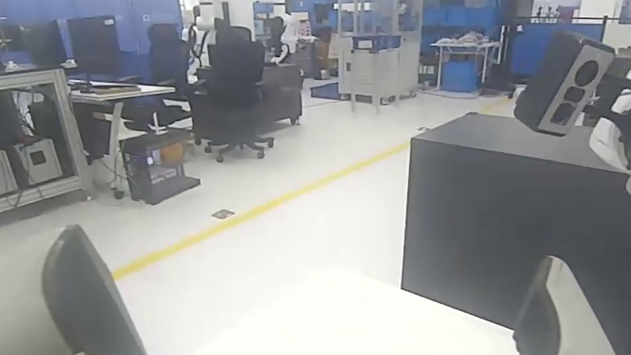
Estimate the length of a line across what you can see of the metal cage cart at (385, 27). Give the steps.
True size ≈ 110.6 cm
Edges: (337, 27), (420, 27)
Apparent size = 420 − 337 = 83 px
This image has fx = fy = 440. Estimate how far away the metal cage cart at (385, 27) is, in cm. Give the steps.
Depth = focal length × true size / apparent size = 440 × 110.6 / 83 = 586.3 cm
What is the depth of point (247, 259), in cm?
236.3
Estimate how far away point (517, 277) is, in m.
1.009
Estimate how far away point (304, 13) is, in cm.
621.3
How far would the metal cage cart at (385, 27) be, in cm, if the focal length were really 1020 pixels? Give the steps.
Depth = focal length × true size / apparent size = 1020 × 110.6 / 83 = 1359.2 cm
